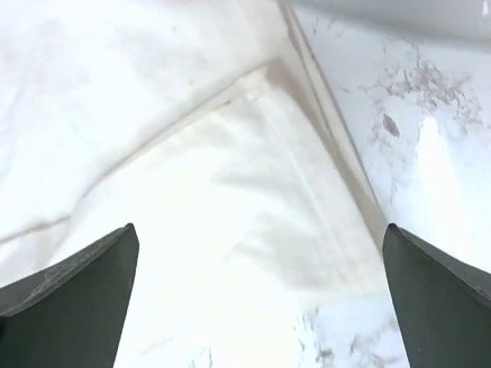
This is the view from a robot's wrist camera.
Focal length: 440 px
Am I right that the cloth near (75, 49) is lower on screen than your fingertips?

no

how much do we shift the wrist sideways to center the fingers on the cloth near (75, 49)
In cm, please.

11.1 centimetres left

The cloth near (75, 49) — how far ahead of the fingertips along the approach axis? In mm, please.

151 millimetres

